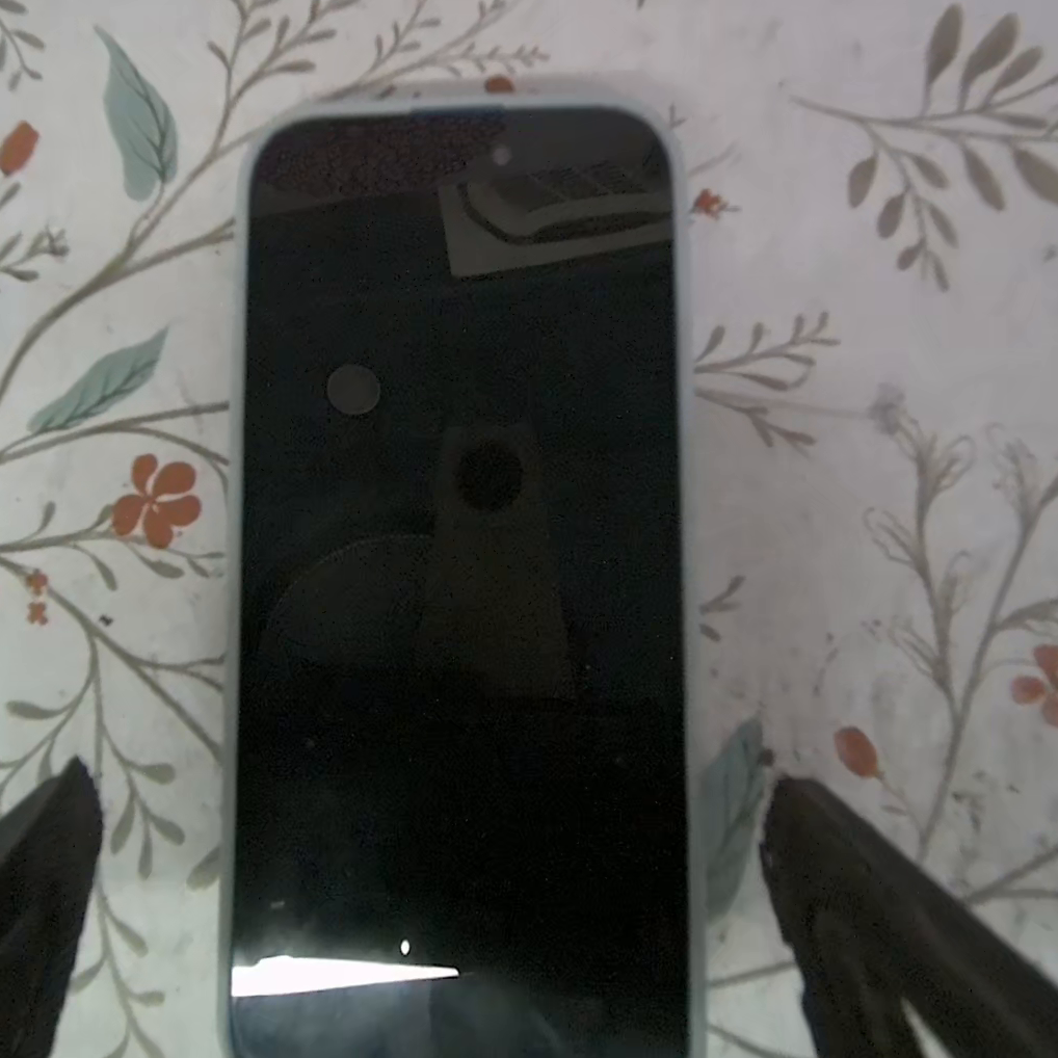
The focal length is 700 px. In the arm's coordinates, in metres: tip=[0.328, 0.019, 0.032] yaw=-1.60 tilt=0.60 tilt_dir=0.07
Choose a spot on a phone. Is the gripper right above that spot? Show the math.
Phone: pixel (459, 888)
Going straight down, the gripper lands at: (447, 772)
Gap right in the image ~ 0.002 m
Gap up in the image ~ -0.017 m
Image right, in the arm's axes = (cos(yaw), sin(yaw)) = (cos(-1.60), sin(-1.60)) = (-0.029, -1.000)
Image up, in the arm's axes = (-sin(yaw), cos(yaw)) = (1.000, -0.029)
Move = gap right * image right + gap up * image up = 0.002 * (-0.029, -1.000) + (-0.017) * (1.000, -0.029) = (-0.017, -0.002) m
New position = tip + move = (0.328, 0.019) + (-0.017, -0.002) = (0.311, 0.017) m
Distance to move = sqrt((-0.017)**2 + (-0.002)**2) = 0.017 m
Lined up (within 0.02 m)? 0.017 < 0.02, so yes
